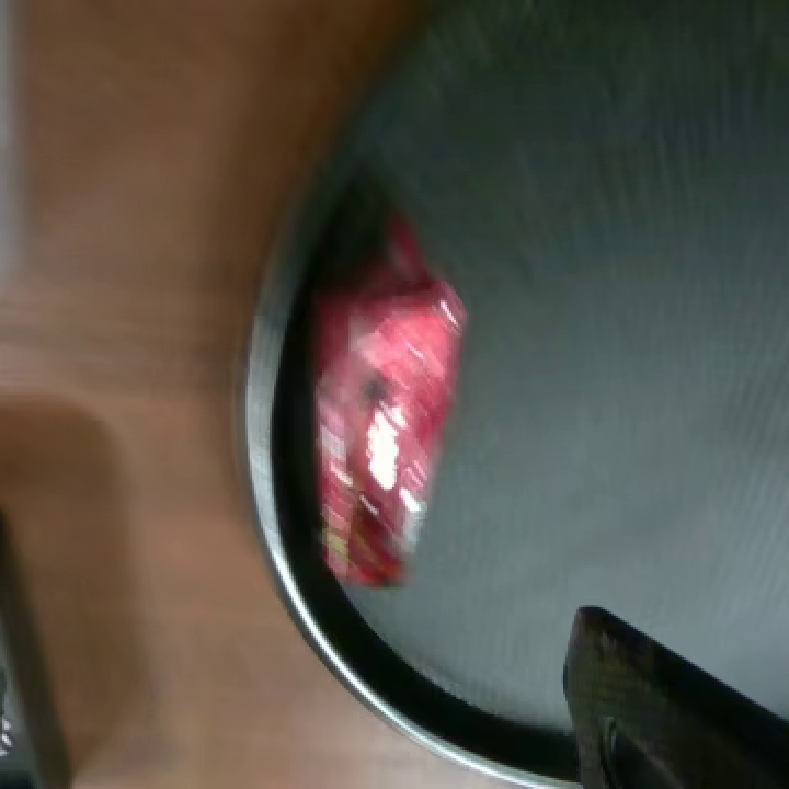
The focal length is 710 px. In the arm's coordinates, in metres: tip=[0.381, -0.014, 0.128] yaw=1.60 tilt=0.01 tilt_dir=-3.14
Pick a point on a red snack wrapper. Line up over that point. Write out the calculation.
Red snack wrapper: pixel (391, 321)
Spot straight below the gripper: (287, 326)
Error right in the picture ≈ 0.026 m
Error up in the picture ≈ 0.010 m
Picture right, in the arm's axes = (cos(yaw), sin(yaw)) = (cos(1.60), sin(1.60)) = (-0.029, 1.000)
Picture up, in the arm's axes = (-sin(yaw), cos(yaw)) = (-1.000, -0.029)
Move = error right · picture right + error up · picture up = 0.026 · (-0.029, 1.000) + 0.010 · (-1.000, -0.029) = (-0.011, 0.026) m
Target = tip + move = (0.381, -0.014) + (-0.011, 0.026) = (0.370, 0.012) m
Distance to move = √((-0.011)² + 0.026²) = 0.028 m
Lined up to begin with (within 0.02 m)? 0.028 ≥ 0.02, so no
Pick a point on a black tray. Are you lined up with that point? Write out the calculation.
Black tray: pixel (684, 174)
Spot straight below the gripper: (287, 326)
Error right in the picture ≈ 0.111 m
Error up in the picture ≈ 0.043 m
Picture right, in the arm's axes = (cos(yaw), sin(yaw)) = (cos(1.60), sin(1.60)) = (-0.029, 1.000)
Picture up, in the arm's axes = (-sin(yaw), cos(yaw)) = (-1.000, -0.029)
Move = error right · picture right + error up · picture up = 0.111 · (-0.029, 1.000) + 0.043 · (-1.000, -0.029) = (-0.046, 0.110) m
Target = tip + move = (0.381, -0.014) + (-0.046, 0.110) = (0.335, 0.096) m
Distance to move = √((-0.046)² + 0.110²) = 0.119 m
Lined up (within 0.02 m)? 0.119 ≥ 0.02, so no
